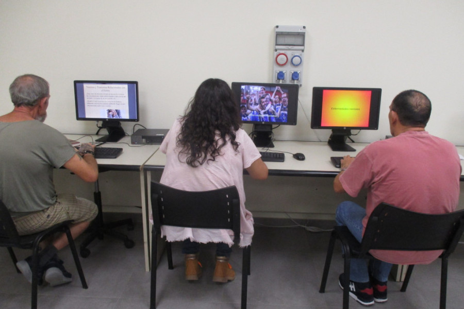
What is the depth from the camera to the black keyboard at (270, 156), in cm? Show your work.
Edge pixels: (261, 156), (284, 157)
True size across the line of sight: about 14.3 cm
Size in pixels = sqrt((284 - 261)^2 + (157 - 156)^2) = 23 px
Focal length: about 330 px
Depth = focal length * true size / size in pixels = 330 * 14.3 / 23 = 205.2 cm
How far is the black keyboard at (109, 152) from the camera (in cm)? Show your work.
Edge pixels: (94, 152), (121, 152)
True size across the line of sight: about 17.2 cm
Size in pixels = 121 - 94 = 27 px
Depth = focal length * true size / size in pixels = 330 * 17.2 / 27 = 210.2 cm
